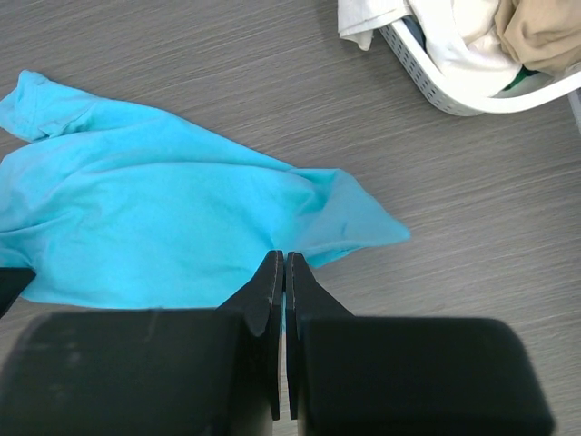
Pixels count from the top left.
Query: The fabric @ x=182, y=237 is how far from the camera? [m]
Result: 0.39
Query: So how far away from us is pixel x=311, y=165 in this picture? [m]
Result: 0.39
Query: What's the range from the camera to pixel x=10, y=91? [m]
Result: 0.44
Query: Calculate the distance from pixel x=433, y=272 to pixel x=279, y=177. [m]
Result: 0.19
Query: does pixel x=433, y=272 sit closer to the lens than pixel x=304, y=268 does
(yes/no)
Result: no
